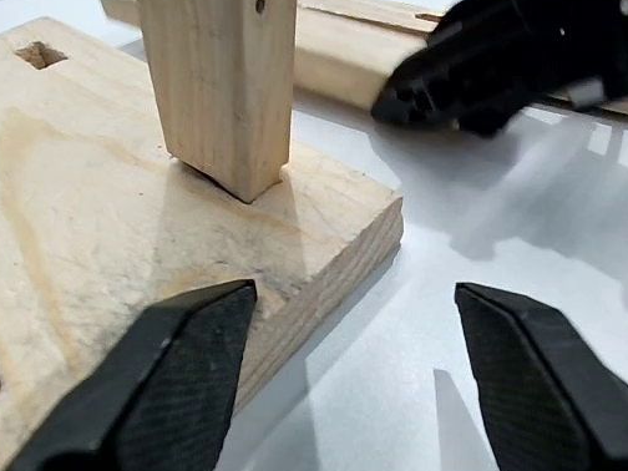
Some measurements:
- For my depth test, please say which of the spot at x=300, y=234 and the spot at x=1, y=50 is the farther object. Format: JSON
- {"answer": "spot at x=1, y=50"}
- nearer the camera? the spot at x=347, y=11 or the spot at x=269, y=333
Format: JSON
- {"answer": "spot at x=269, y=333"}
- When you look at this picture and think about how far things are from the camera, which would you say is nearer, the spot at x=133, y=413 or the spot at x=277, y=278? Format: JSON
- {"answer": "spot at x=133, y=413"}
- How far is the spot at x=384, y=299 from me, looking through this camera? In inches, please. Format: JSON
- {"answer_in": 5.1}
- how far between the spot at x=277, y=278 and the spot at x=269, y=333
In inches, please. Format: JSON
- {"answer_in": 0.6}
